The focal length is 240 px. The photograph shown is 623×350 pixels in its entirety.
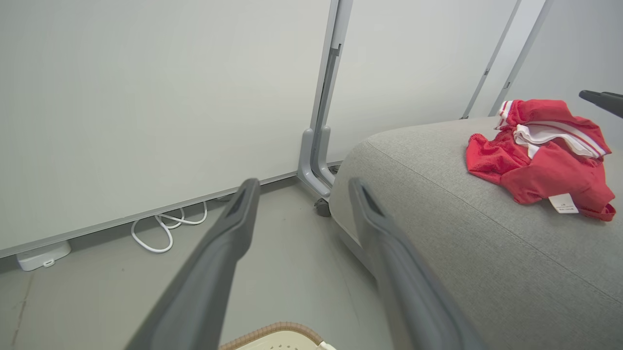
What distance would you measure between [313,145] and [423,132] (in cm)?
38.8

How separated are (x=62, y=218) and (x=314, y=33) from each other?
73.4 cm

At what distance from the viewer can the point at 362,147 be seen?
1.806ft

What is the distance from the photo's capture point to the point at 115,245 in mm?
584

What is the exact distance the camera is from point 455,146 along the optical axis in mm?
500

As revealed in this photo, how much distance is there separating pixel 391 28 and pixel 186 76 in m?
0.642

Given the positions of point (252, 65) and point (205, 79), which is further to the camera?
point (252, 65)

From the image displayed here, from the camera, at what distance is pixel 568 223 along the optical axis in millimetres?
324

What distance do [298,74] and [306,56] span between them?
0.053 m

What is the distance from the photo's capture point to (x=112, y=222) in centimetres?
55.4

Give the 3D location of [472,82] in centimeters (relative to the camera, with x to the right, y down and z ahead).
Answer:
(85.9, -45.8, 124.3)

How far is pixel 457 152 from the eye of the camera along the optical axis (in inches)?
18.73

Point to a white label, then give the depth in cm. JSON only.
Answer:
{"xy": [563, 203], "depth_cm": 32.8}

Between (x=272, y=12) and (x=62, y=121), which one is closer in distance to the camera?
(x=62, y=121)

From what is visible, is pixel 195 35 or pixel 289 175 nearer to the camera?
pixel 195 35

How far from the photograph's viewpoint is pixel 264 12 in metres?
0.528

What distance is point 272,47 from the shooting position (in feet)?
1.903

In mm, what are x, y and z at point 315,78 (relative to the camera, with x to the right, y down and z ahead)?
(13, -266, 705)
